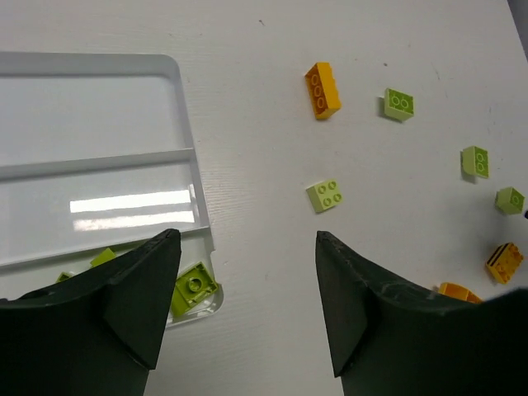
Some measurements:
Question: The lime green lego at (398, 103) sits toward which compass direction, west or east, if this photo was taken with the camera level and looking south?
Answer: west

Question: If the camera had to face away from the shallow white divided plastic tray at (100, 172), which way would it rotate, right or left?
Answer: right

